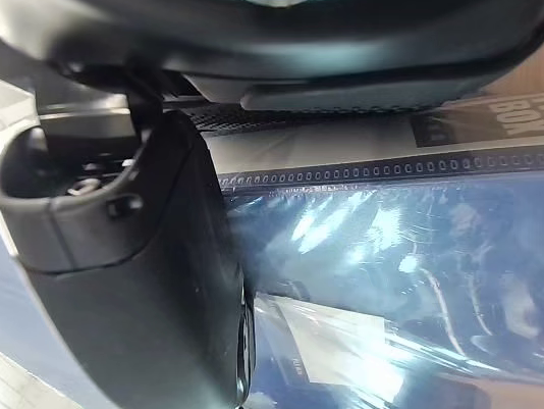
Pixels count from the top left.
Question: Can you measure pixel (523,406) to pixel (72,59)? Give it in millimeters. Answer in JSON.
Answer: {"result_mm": 181}

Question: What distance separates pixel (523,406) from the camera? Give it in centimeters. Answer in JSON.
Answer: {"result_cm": 12.2}

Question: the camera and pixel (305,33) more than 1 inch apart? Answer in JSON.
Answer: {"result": true}

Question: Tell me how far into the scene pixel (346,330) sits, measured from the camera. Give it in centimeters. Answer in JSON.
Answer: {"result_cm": 12.3}

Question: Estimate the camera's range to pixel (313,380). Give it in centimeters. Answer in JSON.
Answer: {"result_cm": 15.3}

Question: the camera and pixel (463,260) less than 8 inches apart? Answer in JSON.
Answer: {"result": true}

